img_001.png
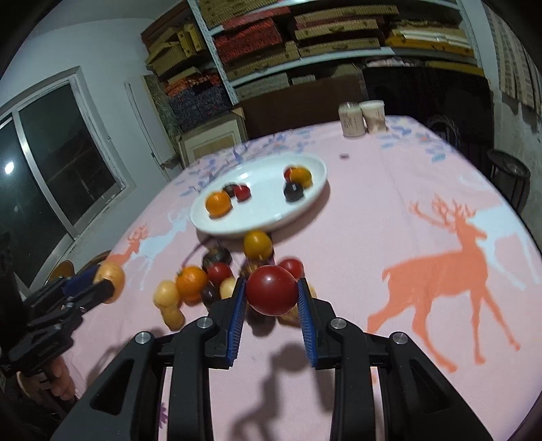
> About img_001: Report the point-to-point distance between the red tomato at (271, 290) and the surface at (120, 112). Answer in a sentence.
The real-world distance between the red tomato at (271, 290) and the surface at (120, 112) is approximately 1.755 meters.
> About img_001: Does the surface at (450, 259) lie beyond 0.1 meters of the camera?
yes
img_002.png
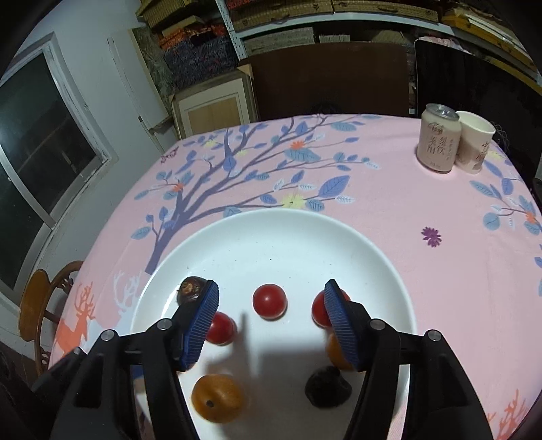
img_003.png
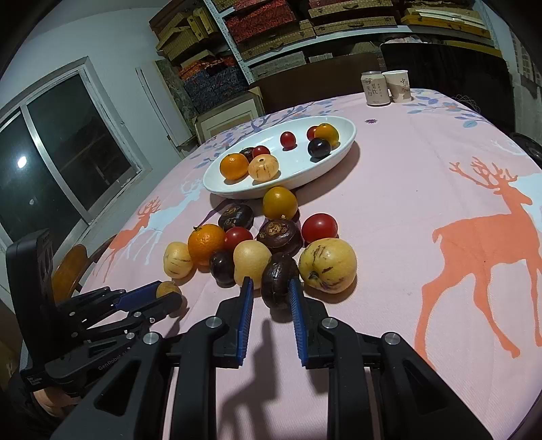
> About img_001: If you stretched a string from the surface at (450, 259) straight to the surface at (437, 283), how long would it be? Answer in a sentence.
The real-world distance between the surface at (450, 259) and the surface at (437, 283) is approximately 0.039 meters.
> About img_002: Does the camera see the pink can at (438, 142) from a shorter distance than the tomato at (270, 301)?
no
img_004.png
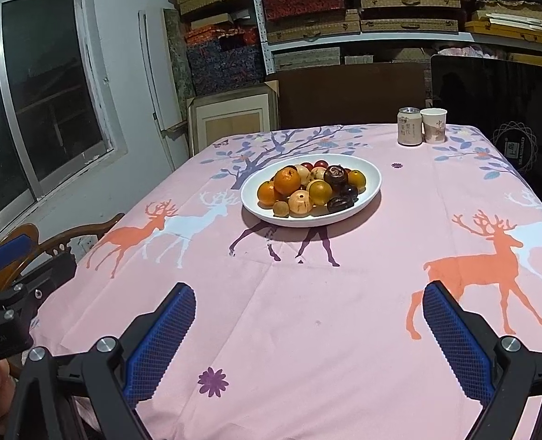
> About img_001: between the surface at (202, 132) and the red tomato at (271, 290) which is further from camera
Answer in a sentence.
Comparing how far the surface at (202, 132) and the red tomato at (271, 290) are from the camera, the farther is the surface at (202, 132).
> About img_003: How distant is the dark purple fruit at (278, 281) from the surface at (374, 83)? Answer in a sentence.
distance from the surface at (374, 83) to the dark purple fruit at (278, 281) is roughly 0.513 meters
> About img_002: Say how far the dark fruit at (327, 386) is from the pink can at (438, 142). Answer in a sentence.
A string stretched from the dark fruit at (327, 386) to the pink can at (438, 142) would measure 0.305 meters.
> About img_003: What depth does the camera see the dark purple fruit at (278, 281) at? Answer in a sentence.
The camera sees the dark purple fruit at (278, 281) at a depth of 0.133 meters.
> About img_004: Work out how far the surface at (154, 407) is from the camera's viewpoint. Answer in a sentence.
Measured from the camera, the surface at (154, 407) is 0.235 meters away.
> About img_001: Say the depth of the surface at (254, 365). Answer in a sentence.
The camera is separated from the surface at (254, 365) by 0.166 meters.
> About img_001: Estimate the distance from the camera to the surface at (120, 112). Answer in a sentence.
The estimated depth of the surface at (120, 112) from the camera is 1.065 meters.
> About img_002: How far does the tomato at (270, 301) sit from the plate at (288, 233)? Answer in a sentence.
The real-world distance between the plate at (288, 233) and the tomato at (270, 301) is approximately 0.075 meters.
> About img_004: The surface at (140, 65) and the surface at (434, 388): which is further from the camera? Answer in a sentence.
Of the surface at (140, 65) and the surface at (434, 388), the one sitting further away is the surface at (140, 65).
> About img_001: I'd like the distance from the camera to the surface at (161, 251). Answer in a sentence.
Measured from the camera, the surface at (161, 251) is 0.367 meters away.
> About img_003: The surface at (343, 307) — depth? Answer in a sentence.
Seen from the camera, the surface at (343, 307) lies at a depth of 0.134 meters.
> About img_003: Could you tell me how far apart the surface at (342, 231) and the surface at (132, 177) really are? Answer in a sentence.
The 3D distance between the surface at (342, 231) and the surface at (132, 177) comes to 1.578 meters.
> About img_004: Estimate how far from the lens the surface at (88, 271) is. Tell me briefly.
The surface at (88, 271) sits 0.450 meters from the camera.
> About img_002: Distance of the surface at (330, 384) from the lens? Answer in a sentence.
Seen from the camera, the surface at (330, 384) lies at a depth of 0.106 meters.
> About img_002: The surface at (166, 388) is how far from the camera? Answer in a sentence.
The estimated depth of the surface at (166, 388) from the camera is 0.042 meters.
